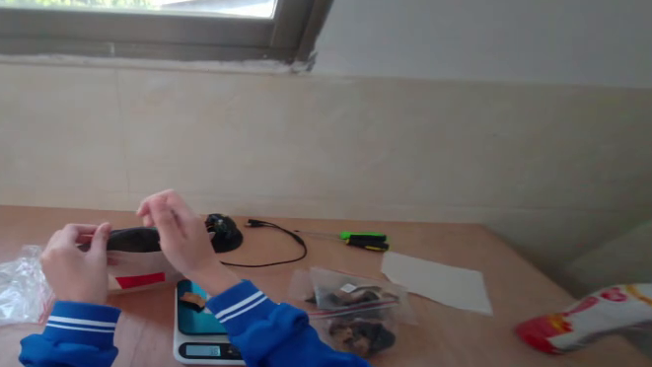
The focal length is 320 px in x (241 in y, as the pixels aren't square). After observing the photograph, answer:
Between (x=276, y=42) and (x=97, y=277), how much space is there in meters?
0.517

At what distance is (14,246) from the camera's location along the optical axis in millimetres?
426

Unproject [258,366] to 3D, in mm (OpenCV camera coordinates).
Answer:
(-46, 213, 249)

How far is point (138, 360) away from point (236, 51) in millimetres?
625

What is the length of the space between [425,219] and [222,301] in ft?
2.252

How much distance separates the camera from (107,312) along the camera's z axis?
22.2cm

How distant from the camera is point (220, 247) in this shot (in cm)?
61.0

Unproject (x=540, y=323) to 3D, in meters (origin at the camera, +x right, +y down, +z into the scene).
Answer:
(0.298, 0.281, 0.589)

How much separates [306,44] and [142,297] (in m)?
0.570

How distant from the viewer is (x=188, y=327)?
14.99 inches

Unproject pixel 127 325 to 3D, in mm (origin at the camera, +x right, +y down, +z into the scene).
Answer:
(-268, 270, 360)

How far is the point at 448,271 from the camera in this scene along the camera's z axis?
73.8 cm

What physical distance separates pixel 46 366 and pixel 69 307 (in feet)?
0.228

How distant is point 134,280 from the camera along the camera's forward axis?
13.51 inches

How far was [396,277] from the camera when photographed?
669 mm

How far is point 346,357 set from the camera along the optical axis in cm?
27.1

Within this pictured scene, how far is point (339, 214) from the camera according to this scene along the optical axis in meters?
0.827
